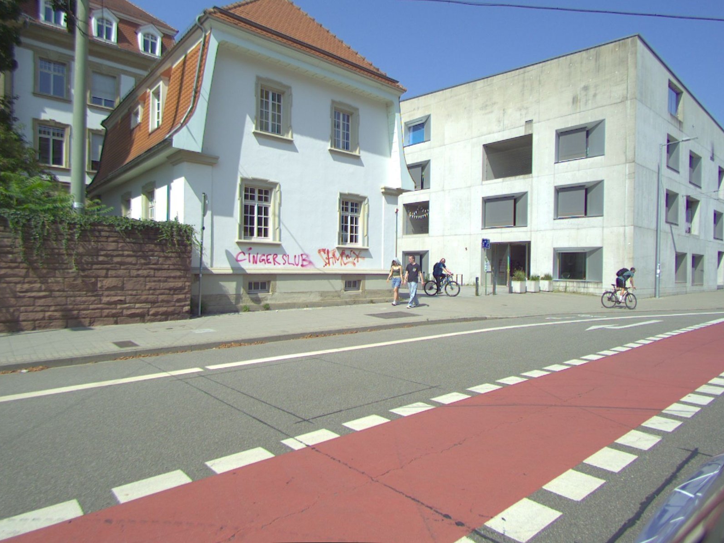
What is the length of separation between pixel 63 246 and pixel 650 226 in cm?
2828

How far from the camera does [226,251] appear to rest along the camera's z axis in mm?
12899

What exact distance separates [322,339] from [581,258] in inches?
1141

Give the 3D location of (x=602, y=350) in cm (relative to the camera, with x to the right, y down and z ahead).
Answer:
(442, 141, 871)

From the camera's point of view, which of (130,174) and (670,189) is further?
(670,189)

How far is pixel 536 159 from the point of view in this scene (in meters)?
28.8

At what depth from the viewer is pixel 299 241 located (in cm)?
1471

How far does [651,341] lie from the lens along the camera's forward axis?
9.83 meters

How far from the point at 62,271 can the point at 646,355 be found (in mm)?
11557

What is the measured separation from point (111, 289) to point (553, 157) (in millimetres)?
25965

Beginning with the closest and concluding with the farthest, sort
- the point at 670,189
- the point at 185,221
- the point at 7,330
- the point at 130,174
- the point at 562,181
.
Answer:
the point at 7,330 < the point at 185,221 < the point at 130,174 < the point at 562,181 < the point at 670,189

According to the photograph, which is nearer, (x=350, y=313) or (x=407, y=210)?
(x=350, y=313)

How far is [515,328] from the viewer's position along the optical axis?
11760mm

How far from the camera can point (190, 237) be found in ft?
36.7

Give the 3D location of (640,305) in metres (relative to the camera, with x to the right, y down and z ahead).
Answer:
(12.14, 1.44, 20.72)

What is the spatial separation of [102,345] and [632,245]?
25.8m

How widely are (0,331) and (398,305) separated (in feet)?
36.4

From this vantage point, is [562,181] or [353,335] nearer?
[353,335]

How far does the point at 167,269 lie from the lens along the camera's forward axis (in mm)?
10817

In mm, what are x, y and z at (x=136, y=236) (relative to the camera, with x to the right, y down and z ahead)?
(-5361, -791, 10304)

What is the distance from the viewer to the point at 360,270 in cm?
1636

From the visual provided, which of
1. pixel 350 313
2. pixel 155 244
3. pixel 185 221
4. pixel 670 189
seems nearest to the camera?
pixel 155 244

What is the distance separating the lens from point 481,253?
31689 millimetres
